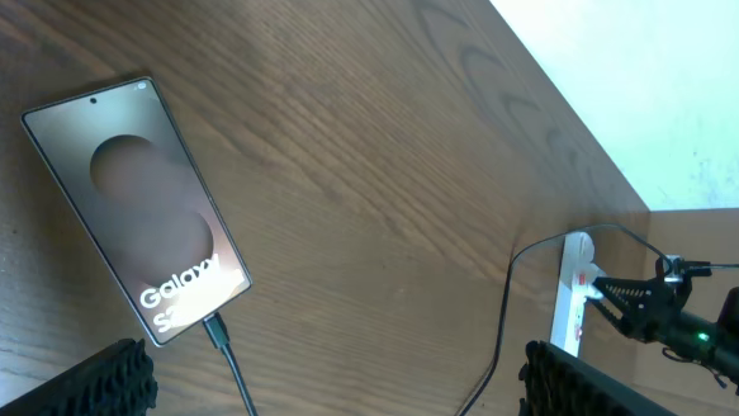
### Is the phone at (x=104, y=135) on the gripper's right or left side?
My answer: left.

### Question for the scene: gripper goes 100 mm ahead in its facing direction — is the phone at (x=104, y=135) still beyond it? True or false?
true

